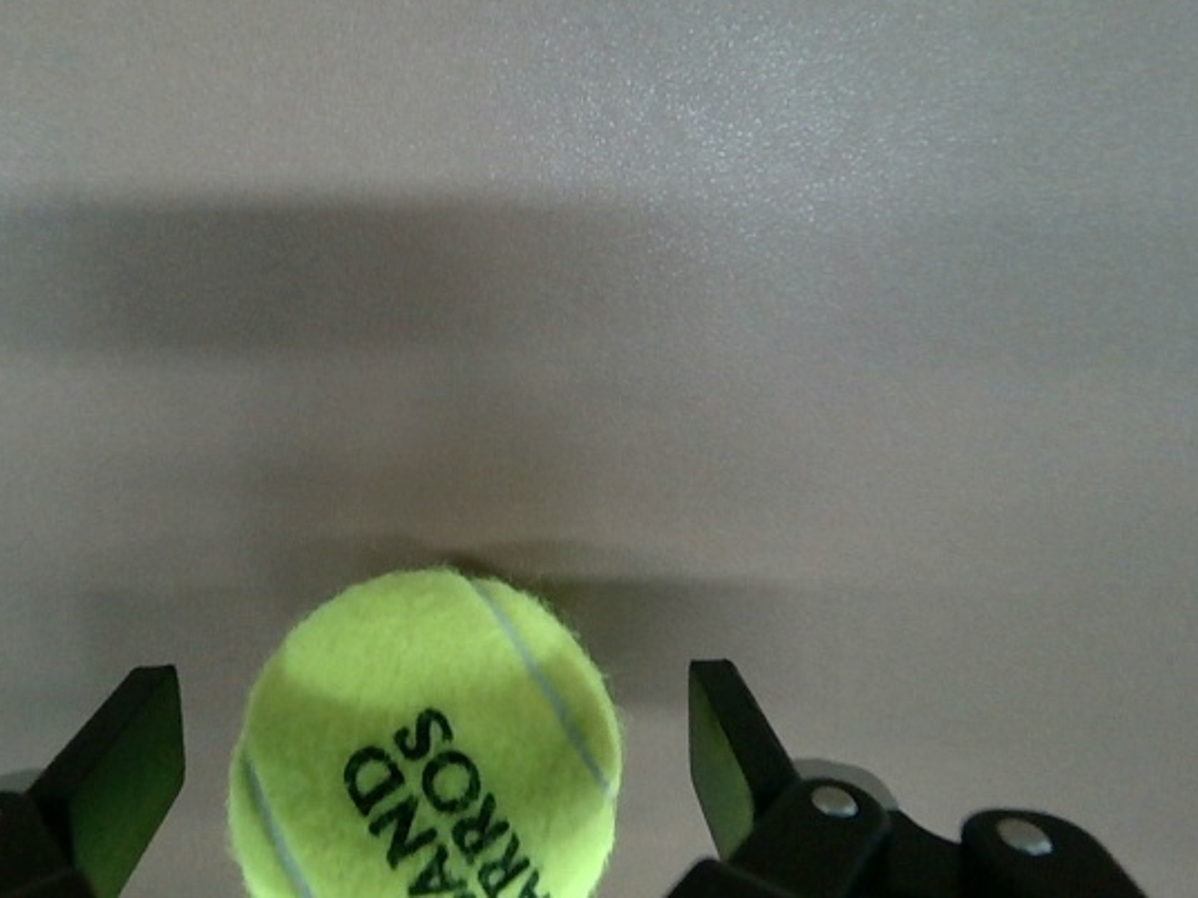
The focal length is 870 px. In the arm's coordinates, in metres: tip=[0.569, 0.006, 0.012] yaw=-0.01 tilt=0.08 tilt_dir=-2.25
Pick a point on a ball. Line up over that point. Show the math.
Ball: at (425, 738)
Going straight down, the gripper lands at: (436, 680)
Gap right in the image ~ 0.003 m
Gap up in the image ~ 0.010 m, after correcting for the viewing angle (in raw pixels, the point is below the landing spot)
Image right, in the arm's axes = (cos(yaw), sin(yaw)) = (cos(-0.01), sin(-0.01)) = (1.000, -0.010)
Image up, in the arm's axes = (-sin(yaw), cos(yaw)) = (0.010, 1.000)
Move = gap right * image right + gap up * image up = 0.003 * (1.000, -0.010) + 0.010 * (0.010, 1.000) = (0.003, 0.010) m
New position = tip + move = (0.569, 0.006) + (0.003, 0.010) = (0.572, 0.016) m
Distance to move = sqrt(0.003**2 + 0.010**2) = 0.010 m
Already lined up (within 0.02 m)? 0.010 < 0.02, so yes
